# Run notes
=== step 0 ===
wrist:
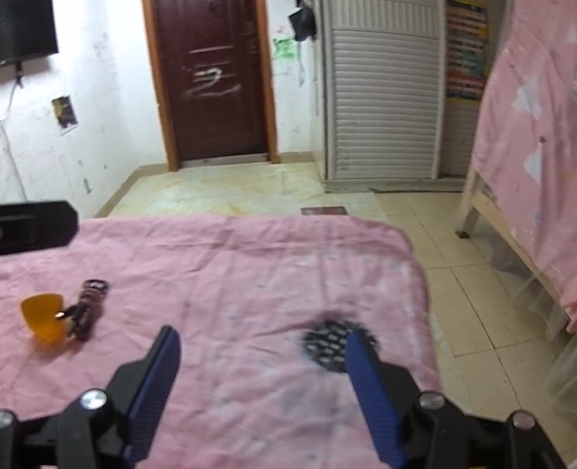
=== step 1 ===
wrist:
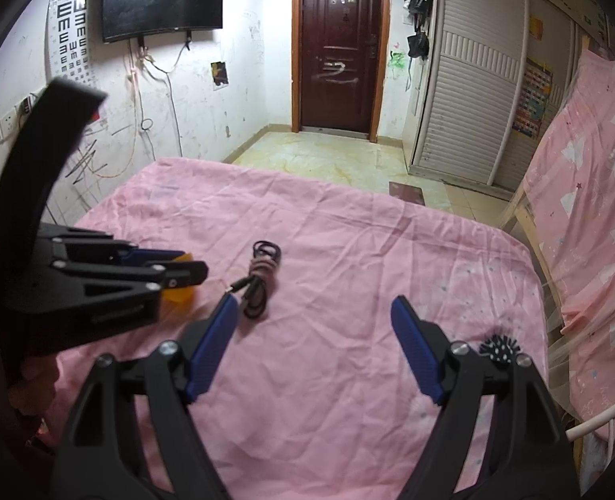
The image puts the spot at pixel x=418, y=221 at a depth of 0.8 ft.
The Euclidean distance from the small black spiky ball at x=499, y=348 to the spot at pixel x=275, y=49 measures 8.8 ft.
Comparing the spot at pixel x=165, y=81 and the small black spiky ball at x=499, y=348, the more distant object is the spot at pixel x=165, y=81.
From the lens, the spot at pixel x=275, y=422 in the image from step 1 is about 0.4 ft away.
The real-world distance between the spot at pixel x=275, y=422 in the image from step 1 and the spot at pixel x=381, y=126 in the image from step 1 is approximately 8.5 ft.
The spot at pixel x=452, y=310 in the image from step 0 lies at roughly 4.0 ft from the camera.
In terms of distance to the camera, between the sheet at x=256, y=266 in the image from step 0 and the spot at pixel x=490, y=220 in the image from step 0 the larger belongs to the spot at pixel x=490, y=220 in the image from step 0.
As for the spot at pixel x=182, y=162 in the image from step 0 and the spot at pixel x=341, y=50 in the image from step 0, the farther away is the spot at pixel x=182, y=162 in the image from step 0.
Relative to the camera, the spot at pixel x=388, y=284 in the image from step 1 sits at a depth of 0.6 ft.
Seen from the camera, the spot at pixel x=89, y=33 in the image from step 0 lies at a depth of 5.5 ft.
